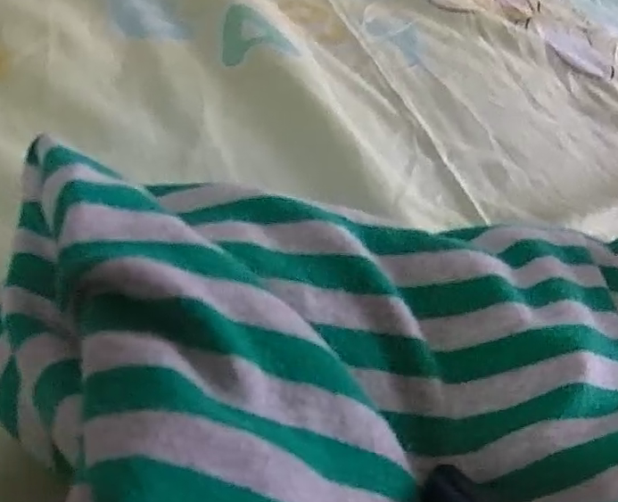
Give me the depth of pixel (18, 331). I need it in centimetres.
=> 13.2
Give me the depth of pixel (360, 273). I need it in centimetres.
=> 15.8
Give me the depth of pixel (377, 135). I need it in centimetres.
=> 28.7
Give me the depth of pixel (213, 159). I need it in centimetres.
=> 24.8
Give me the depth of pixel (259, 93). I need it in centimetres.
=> 27.8
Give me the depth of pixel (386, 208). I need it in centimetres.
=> 25.3
